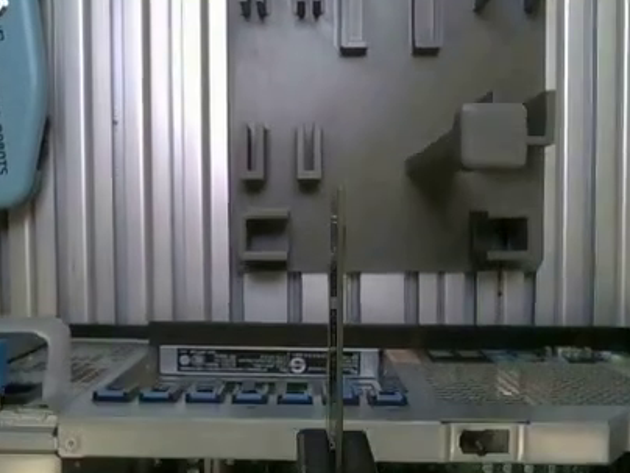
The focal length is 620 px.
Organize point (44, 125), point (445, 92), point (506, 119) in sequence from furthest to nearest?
point (445, 92) > point (44, 125) > point (506, 119)

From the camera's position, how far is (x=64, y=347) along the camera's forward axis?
0.276 metres

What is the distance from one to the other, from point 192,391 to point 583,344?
0.858 ft

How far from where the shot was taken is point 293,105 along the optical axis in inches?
15.97

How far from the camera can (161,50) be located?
0.410 m

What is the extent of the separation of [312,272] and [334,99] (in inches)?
4.51

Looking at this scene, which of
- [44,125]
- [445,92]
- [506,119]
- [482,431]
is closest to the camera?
[482,431]

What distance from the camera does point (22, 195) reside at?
1.244ft

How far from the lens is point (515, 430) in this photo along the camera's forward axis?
0.809 ft

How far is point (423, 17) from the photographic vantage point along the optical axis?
0.402m

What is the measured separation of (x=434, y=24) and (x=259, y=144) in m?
0.137

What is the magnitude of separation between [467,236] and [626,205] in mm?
112

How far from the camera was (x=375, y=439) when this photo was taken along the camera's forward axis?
243mm

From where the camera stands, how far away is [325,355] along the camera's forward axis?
15.70 inches

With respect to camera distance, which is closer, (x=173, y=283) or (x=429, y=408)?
(x=429, y=408)

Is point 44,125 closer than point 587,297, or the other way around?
point 44,125

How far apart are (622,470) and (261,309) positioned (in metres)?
0.255

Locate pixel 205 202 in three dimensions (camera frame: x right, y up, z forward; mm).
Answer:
(-74, 23, 410)

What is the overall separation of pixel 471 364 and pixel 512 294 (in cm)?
8.2

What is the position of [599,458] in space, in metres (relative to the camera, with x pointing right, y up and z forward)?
(0.114, -0.089, 0.247)

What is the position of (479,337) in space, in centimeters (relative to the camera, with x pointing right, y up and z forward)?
(10.6, -6.6, 40.1)

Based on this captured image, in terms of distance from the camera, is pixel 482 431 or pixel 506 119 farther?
pixel 506 119

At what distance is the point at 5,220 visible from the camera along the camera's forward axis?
406 millimetres
